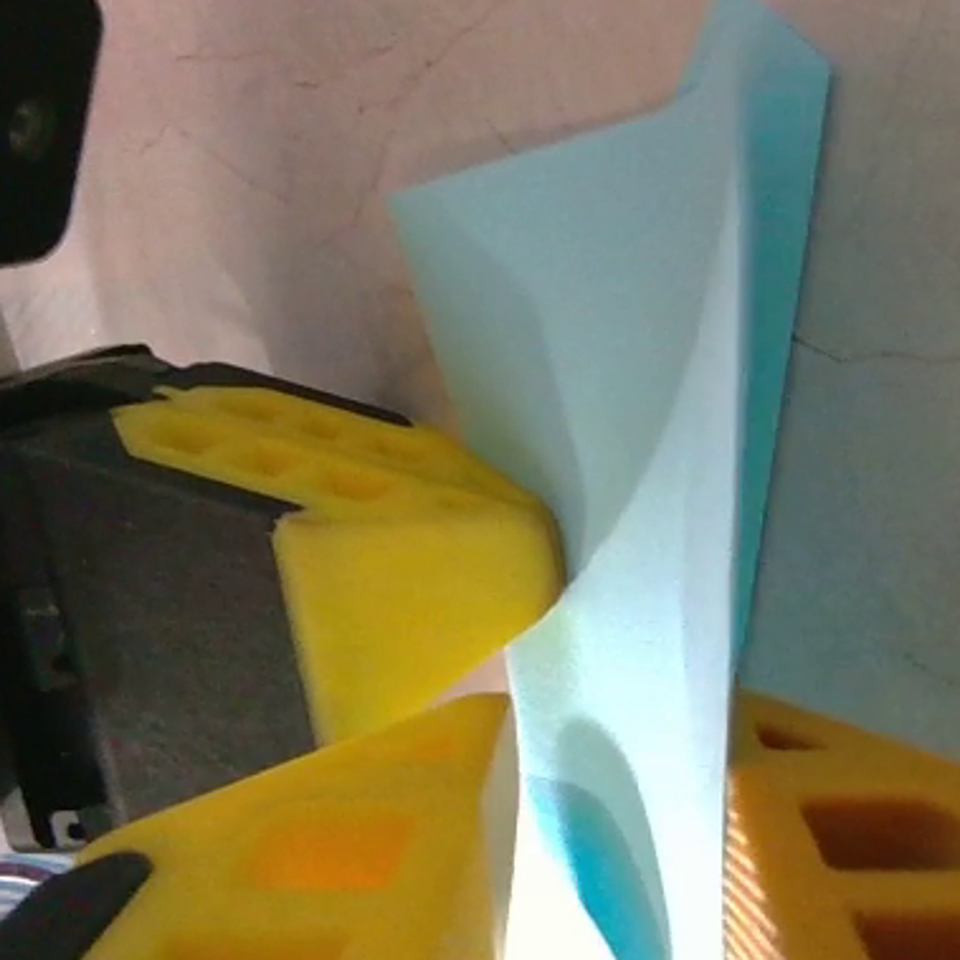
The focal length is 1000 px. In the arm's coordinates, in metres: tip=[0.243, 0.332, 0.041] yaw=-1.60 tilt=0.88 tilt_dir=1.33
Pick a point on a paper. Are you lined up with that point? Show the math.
Paper: at (606, 277)
Spot straight below the gripper: (806, 630)
Gap right in the image ≈ -0.029 m
Gap up in the image ≈ 0.036 m
Image right, in the arm's axes = (cos(yaw), sin(yaw)) = (cos(-1.60), sin(-1.60)) = (-0.029, -1.000)
Image up, in the arm's axes = (-sin(yaw), cos(yaw)) = (1.000, -0.029)
Move = gap right × image right + gap up × image up = -0.029 × (-0.029, -1.000) + 0.036 × (1.000, -0.029) = (0.037, 0.028) m
Goal = tip + move = (0.243, 0.332) + (0.037, 0.028) = (0.280, 0.360) m
Distance to move = √(0.037² + 0.028²) = 0.046 m
Lined up (within 0.02 m)? 0.046 ≥ 0.02, so no
